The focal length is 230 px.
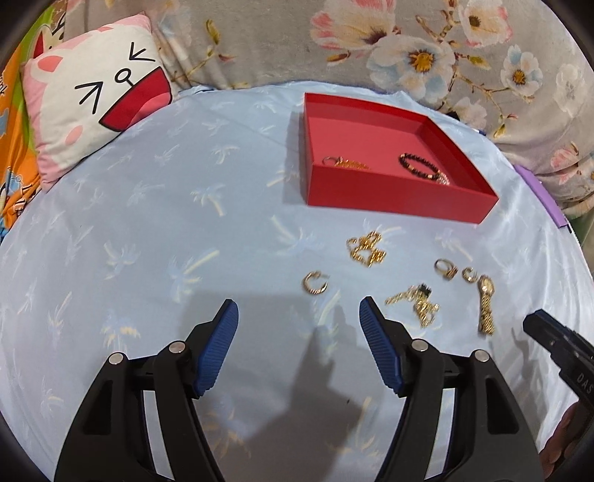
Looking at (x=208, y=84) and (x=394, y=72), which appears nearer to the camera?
(x=394, y=72)

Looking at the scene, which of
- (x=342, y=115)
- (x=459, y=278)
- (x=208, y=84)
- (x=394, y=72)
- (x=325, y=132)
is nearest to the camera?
(x=459, y=278)

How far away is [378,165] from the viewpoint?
28.4 cm

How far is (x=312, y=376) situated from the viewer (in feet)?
0.410

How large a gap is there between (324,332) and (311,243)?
0.077 m

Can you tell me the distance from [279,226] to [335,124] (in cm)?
25.1

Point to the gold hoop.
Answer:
(314, 284)

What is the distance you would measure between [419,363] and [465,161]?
0.323 metres

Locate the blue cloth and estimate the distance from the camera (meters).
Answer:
(148,208), 0.202 meters

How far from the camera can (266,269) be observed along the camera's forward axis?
0.565ft

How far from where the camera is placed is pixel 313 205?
0.721ft

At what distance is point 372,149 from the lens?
30.9 cm

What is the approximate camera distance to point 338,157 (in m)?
0.283

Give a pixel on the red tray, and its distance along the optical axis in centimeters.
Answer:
[393, 197], 20.7 centimeters

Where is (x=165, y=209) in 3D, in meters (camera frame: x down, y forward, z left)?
(-0.031, 0.203, 0.133)

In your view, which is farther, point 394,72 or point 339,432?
point 394,72

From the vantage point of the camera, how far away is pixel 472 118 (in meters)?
0.428

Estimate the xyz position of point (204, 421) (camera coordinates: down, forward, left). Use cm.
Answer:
(11.0, 9.8, 5.6)

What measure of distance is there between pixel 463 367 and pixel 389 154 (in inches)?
12.27

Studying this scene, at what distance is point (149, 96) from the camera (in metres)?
0.324
